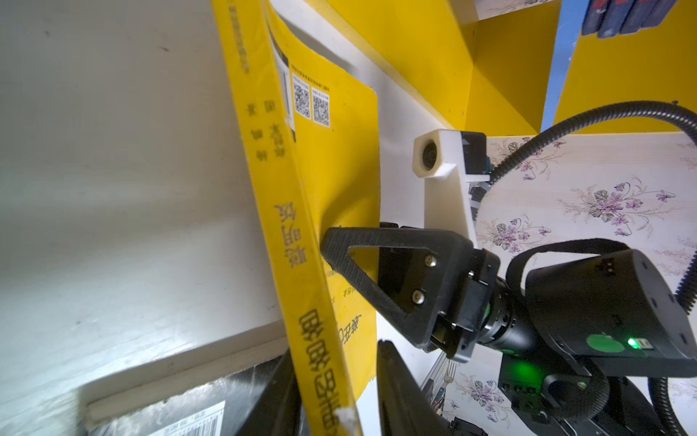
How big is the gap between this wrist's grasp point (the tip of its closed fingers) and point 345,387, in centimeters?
3.0

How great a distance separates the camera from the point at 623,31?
0.149 metres

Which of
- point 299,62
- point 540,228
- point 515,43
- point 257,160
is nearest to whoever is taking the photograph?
point 257,160

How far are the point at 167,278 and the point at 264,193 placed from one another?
0.089 meters

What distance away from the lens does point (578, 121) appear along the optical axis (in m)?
0.157

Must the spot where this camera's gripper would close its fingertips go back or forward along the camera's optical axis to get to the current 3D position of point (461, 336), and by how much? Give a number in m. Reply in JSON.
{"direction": "forward", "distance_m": 0.043}

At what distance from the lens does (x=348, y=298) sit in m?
0.164

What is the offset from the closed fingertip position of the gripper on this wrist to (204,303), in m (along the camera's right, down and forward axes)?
(-0.076, -0.006, 0.039)

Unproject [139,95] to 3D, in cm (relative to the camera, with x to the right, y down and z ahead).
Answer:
(-8.3, -4.5, 9.9)

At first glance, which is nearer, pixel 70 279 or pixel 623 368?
pixel 70 279

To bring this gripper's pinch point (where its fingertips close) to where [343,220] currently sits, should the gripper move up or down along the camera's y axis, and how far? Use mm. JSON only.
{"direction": "up", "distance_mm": 48}

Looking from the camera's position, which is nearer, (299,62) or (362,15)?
(299,62)

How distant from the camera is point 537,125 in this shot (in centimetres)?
41.0

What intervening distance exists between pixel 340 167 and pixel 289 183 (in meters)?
0.093

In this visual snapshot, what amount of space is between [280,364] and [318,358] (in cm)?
2.3

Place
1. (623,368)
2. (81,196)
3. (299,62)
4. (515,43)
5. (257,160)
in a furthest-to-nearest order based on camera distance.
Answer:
(515,43)
(623,368)
(299,62)
(81,196)
(257,160)

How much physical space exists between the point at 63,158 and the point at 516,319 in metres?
0.257

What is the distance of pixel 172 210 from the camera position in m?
0.114

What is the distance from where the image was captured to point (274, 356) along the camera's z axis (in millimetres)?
157

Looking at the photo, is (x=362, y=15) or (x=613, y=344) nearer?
(x=613, y=344)

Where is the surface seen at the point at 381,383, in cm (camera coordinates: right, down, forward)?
(1.3, 5.3, 8.3)

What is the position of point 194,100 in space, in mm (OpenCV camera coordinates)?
(-70, -50, 115)

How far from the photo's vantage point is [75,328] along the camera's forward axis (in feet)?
0.310

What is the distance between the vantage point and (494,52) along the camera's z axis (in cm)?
44.3

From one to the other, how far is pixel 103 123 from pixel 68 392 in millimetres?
99

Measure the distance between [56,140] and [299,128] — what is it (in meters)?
0.088

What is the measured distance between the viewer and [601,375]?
0.163 m
